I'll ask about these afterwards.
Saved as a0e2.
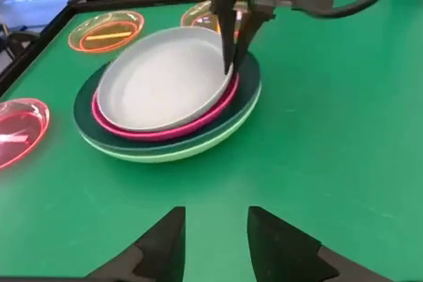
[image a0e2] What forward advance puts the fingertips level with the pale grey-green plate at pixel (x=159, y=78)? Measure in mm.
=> about 327 mm
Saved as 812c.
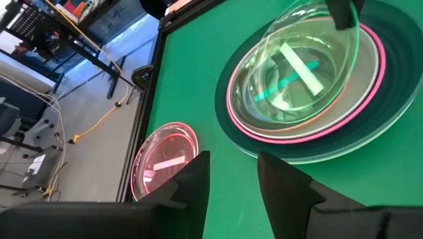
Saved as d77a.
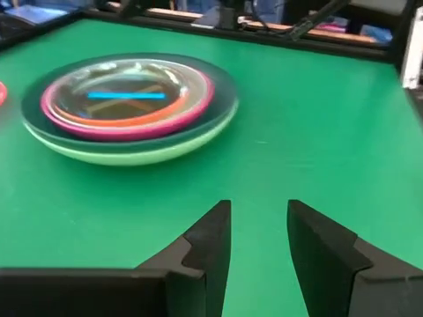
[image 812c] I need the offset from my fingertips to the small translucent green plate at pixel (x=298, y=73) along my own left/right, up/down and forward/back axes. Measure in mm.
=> right 101 mm, then up 19 mm, then forward 190 mm
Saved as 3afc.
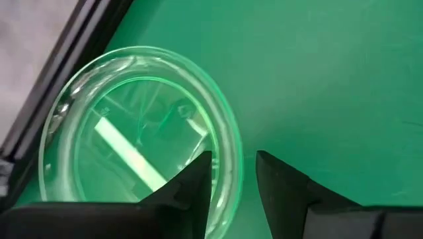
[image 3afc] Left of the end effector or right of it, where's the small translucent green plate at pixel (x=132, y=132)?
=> left
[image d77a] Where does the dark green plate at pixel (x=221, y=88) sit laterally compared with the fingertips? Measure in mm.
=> left 24 mm
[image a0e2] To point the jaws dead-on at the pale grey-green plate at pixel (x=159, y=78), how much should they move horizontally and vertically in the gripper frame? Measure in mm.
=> left 52 mm, then up 33 mm
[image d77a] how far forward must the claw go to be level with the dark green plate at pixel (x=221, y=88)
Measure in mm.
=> about 278 mm
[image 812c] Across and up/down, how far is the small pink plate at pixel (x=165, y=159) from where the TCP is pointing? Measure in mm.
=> left 98 mm, then down 142 mm
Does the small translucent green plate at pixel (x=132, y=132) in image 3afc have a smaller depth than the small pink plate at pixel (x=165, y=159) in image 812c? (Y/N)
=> Y
